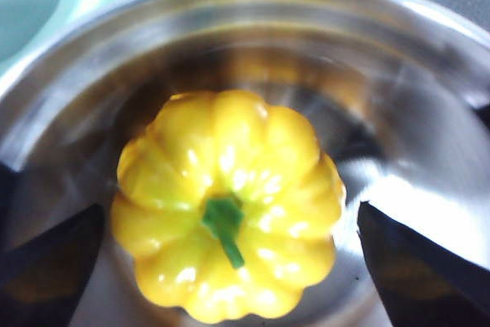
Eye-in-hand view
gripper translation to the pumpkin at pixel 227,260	0.2 cm left, then 0.8 cm down, then 1.2 cm back
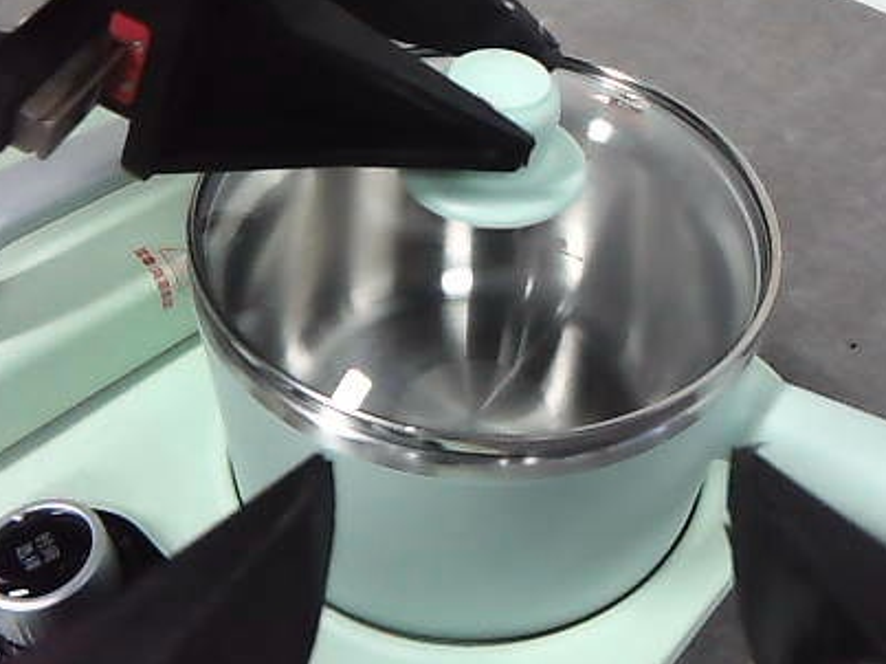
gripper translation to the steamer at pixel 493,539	0.9 cm left, then 8.0 cm down, then 9.3 cm forward
